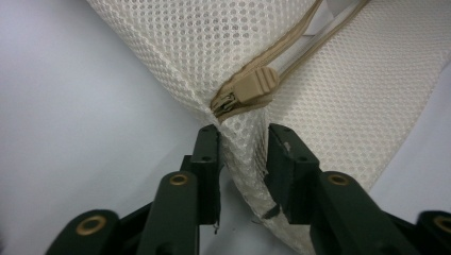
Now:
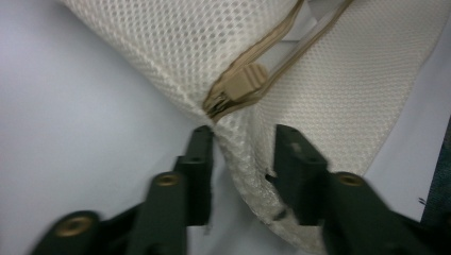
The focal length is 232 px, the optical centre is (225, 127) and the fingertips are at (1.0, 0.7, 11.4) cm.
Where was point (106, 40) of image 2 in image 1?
[113, 27]
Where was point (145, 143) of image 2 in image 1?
[151, 138]
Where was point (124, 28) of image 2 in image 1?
[136, 16]
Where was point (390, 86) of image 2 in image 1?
[410, 88]
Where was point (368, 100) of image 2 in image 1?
[385, 101]
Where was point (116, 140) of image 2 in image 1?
[122, 134]
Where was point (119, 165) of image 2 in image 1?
[126, 160]
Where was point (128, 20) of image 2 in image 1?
[140, 8]
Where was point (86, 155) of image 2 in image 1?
[93, 149]
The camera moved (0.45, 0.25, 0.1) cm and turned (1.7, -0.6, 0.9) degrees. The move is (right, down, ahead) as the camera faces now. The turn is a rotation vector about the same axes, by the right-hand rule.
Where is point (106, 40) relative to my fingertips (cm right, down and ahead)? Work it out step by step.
Match in image 1: (113, 27)
Lens distortion: small
Corrected for the turn = (113, 27) rotated by (-1.7, 0.6, -0.9) degrees = (116, 37)
Disparity in x = 116 - 106 = 10 px
Pixels from centre = 116 - 225 = -109 px
Depth = (focal length * move right - pixels from centre * move ahead) / disparity = (232 * 0.45 - (-109) * 0.1) / 10 = (104.4 - (-10.9)) / 10 = 115.3 / 10 = 11.5 cm
Right of the camera = (x - centre x) * depth / focal length = (106 - 225) * 11.5 / 232 = -5.9 cm
Down from the camera = (y - centre y) * depth / focal length = (40 - 127) * 11.5 / 232 = -4.3 cm
Offset = (right, down, depth) - fingertips = (-5.9, -4.3, 11.5) - (1.0, 0.7, 11.4) = (-6.9, -5.0, 0.1) cm
Would the fingertips close on that exact spot? no
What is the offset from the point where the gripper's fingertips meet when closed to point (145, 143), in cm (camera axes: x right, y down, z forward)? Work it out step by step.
Match in image 1: (151, 138)
Lens distortion: small
Corrected for the turn = (151, 138) rotated by (-1.7, 0.6, -0.9) degrees = (154, 146)
Disparity in x = 154 - 145 = 9 px, too small to triangulate
Depth ~ 12.7 cm
Right of the camera = (x - centre x) * depth / focal length = (145 - 225) * 12.7 / 232 = -4.4 cm
Down from the camera = (y - centre y) * depth / focal length = (143 - 127) * 12.7 / 232 = 0.9 cm
Offset = (right, down, depth) - fingertips = (-4.4, 0.9, 12.7) - (1.0, 0.7, 11.4) = (-5.4, 0.2, 1.3) cm
Would the fingertips close on that exact spot? no
